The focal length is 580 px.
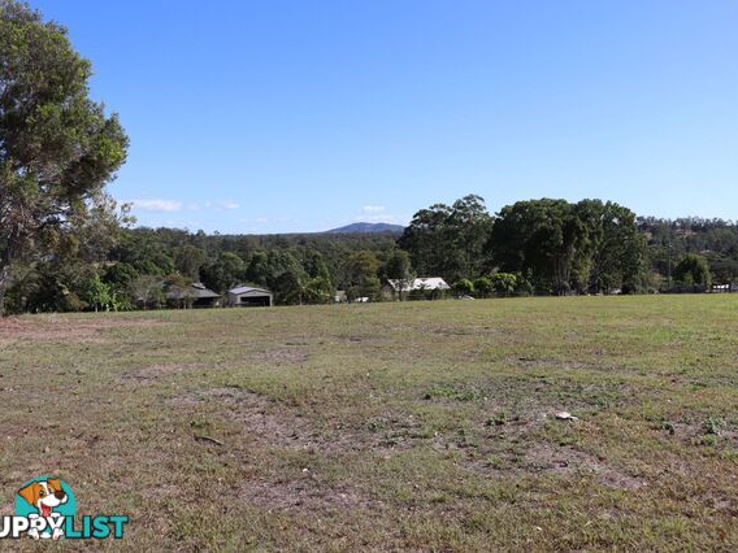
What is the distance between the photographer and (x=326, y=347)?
1295 centimetres

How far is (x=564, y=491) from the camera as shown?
421cm

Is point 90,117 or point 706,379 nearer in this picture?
point 706,379

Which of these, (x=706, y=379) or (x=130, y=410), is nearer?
(x=130, y=410)

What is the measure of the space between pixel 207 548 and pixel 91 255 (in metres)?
21.2

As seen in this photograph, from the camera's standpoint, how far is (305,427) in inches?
240

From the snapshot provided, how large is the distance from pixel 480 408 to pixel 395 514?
9.83 ft

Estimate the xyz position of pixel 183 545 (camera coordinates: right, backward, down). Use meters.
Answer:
(-1.13, -3.55, 1.65)

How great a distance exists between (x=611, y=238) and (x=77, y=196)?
5444cm

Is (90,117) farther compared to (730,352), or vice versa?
(90,117)

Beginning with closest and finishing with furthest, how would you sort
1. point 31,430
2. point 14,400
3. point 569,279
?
point 31,430
point 14,400
point 569,279

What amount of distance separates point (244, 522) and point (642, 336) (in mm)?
12586

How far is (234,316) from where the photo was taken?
24.8 metres

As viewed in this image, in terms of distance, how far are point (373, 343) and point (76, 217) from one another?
514 inches

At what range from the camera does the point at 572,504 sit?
3.98 m

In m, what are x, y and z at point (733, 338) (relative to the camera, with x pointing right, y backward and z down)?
(8.33, -13.23, 1.41)

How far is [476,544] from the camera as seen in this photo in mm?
3461

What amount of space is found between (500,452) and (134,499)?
3.00 m

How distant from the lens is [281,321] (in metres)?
21.1

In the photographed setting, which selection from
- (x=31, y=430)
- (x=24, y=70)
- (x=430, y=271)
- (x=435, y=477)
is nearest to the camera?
(x=435, y=477)

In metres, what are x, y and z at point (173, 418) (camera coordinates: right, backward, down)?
(-2.17, -6.44, 1.58)

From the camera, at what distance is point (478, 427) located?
588 centimetres

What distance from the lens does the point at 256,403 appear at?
722 centimetres
